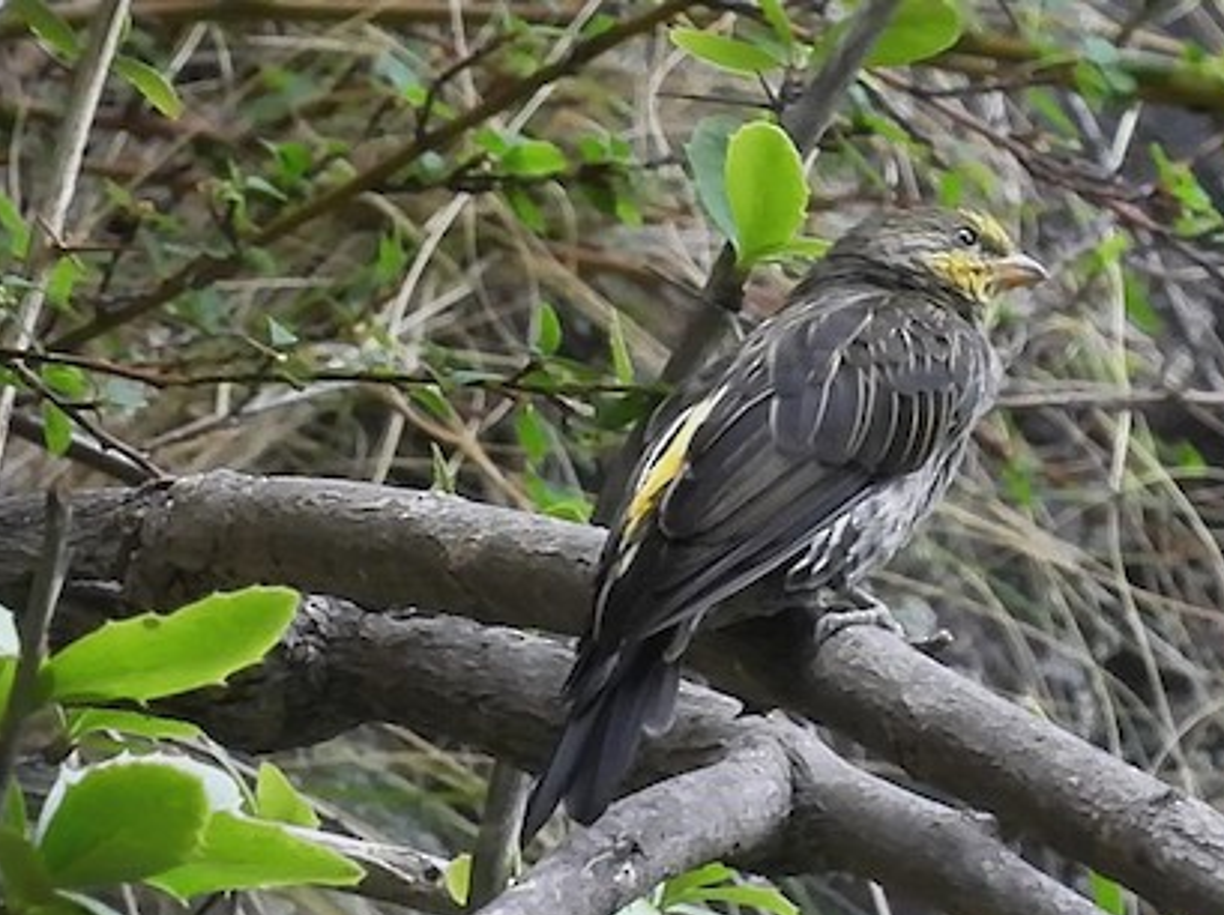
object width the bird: 53 mm
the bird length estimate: 155 mm
